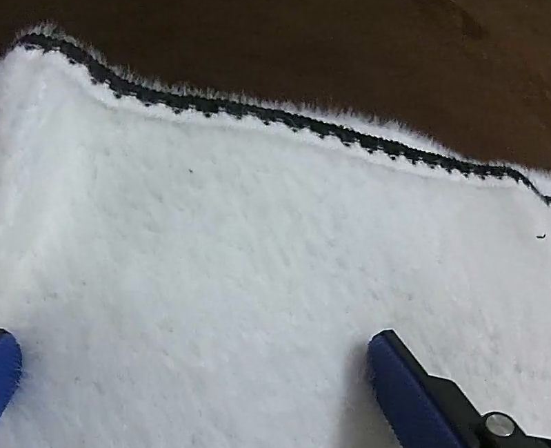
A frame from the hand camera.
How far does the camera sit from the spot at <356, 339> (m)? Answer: The depth is 0.123m.
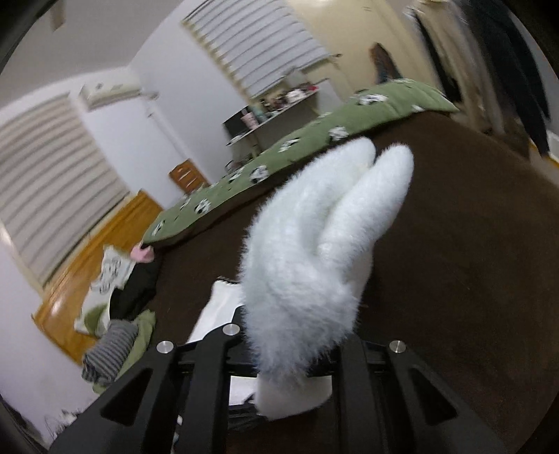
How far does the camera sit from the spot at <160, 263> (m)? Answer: The depth is 1.112m.
